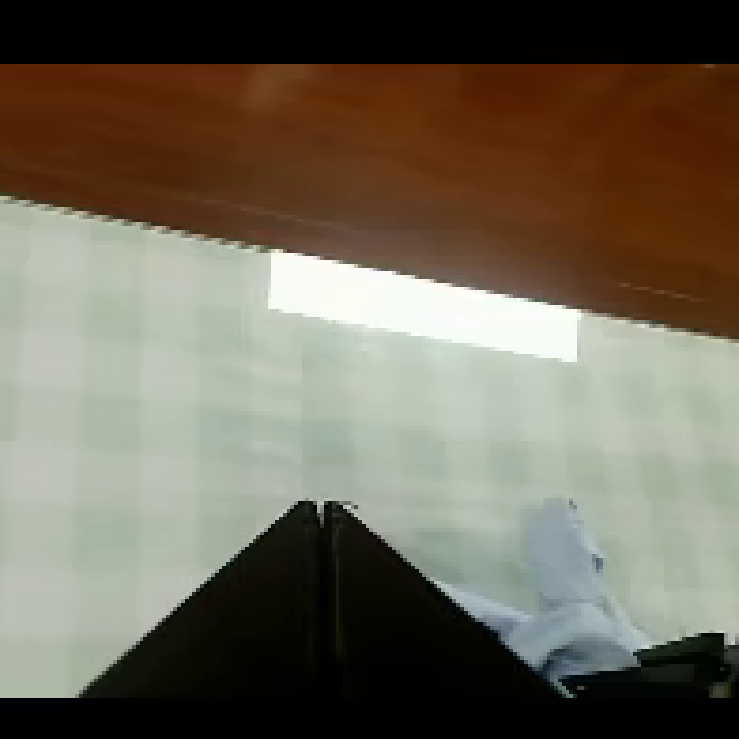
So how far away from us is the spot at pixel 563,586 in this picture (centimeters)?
66.4 cm.

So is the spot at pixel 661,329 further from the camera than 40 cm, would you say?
Yes.

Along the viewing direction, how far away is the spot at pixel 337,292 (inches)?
27.4 in.

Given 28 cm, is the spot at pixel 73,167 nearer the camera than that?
No.

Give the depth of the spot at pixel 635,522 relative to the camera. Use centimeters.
74.1 cm.

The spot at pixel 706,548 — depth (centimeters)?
76.5 cm.

